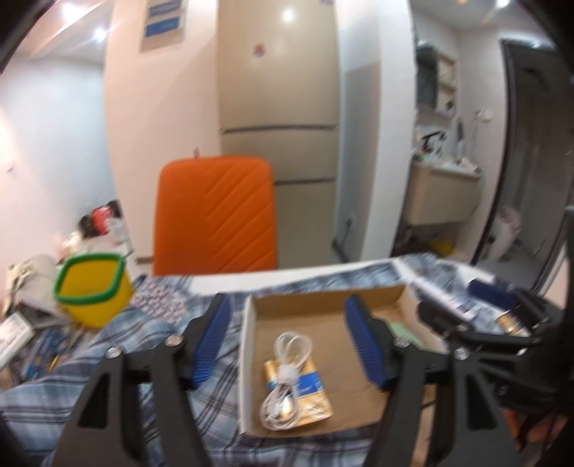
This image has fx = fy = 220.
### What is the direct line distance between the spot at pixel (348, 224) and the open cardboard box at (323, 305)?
1258mm

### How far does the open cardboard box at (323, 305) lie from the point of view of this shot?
303mm

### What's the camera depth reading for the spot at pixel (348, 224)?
1486mm

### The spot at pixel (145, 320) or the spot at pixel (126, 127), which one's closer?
the spot at pixel (145, 320)

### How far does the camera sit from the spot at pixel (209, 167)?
507mm

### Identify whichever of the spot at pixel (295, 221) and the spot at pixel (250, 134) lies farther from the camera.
the spot at pixel (295, 221)

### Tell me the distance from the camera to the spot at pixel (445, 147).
1443mm

